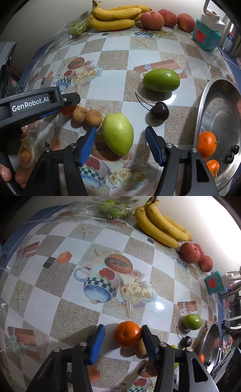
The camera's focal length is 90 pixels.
I'd like the distance from the camera to the patterned tablecloth seen at (45, 301). Use millimeters. Just the number. Answer: 108
I'd like the distance from the camera to the point at (138, 252). Use millimeters. Just the number. Answer: 174
I'd like the distance from the camera to the point at (170, 336). Use millimeters. Just the number. Answer: 155
I'd like the distance from the camera to the small brown fruit seen at (141, 348). Use millimeters. Just the number. Answer: 113
I'd like the distance from the camera to the point at (144, 296). Use millimeters. Just the number. Answer: 156
I'd like the distance from the camera to the point at (181, 244). Use millimeters. Just the number. Answer: 263
Would the point at (191, 259) be more than 110 millimetres from the camera in this shot? (Y/N) Answer: Y
